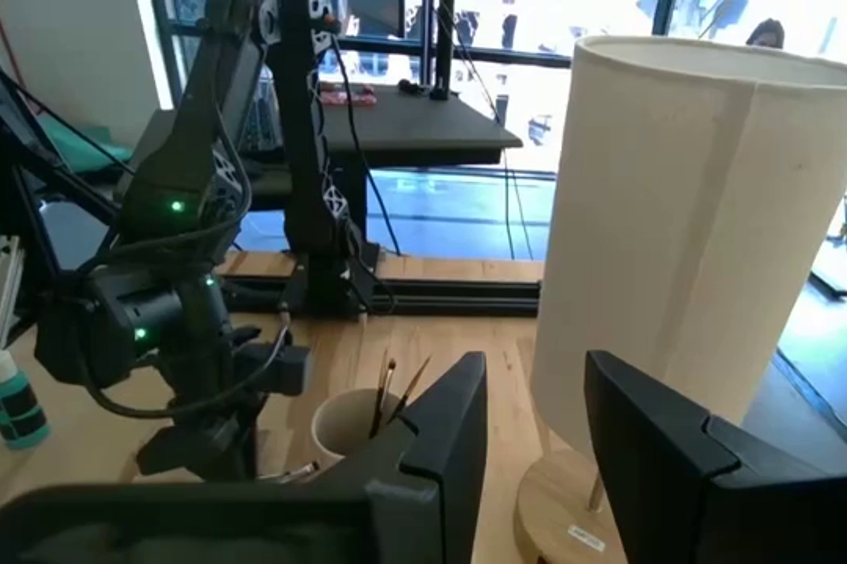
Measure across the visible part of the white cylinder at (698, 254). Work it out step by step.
Physical span ≈ 13.7 cm
Endpoints: (551, 235), (808, 269)
Span in pixels = √((808 - 551)² + (269 - 235)²) = 259 px
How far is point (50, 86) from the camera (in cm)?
299.2
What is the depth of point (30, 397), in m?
0.479
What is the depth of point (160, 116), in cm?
123.8
